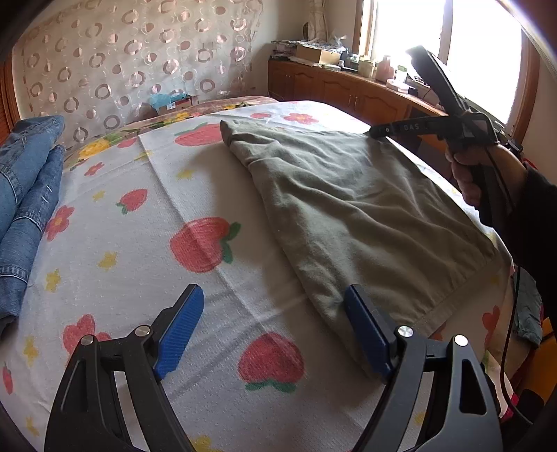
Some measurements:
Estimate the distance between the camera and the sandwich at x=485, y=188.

No sandwich in view, so I can't say.

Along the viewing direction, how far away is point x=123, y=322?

0.103 m

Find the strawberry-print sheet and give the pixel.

x=146, y=250

